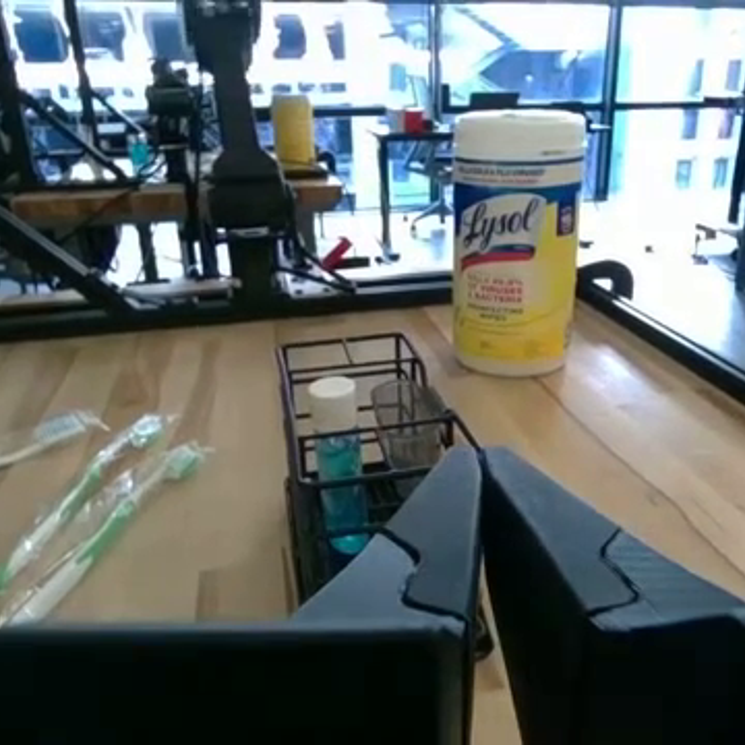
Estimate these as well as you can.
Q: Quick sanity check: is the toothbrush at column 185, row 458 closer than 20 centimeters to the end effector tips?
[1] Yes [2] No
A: 2
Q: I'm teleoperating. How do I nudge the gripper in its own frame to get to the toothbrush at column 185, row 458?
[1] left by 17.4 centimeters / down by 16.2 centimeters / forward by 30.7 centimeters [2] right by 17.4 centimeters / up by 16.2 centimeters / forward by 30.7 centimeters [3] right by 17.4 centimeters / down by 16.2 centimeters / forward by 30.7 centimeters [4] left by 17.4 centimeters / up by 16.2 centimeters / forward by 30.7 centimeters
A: 1
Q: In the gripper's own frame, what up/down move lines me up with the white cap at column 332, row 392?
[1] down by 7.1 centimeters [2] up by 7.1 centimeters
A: 1
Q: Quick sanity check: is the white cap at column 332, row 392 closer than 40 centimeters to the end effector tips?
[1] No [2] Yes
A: 2
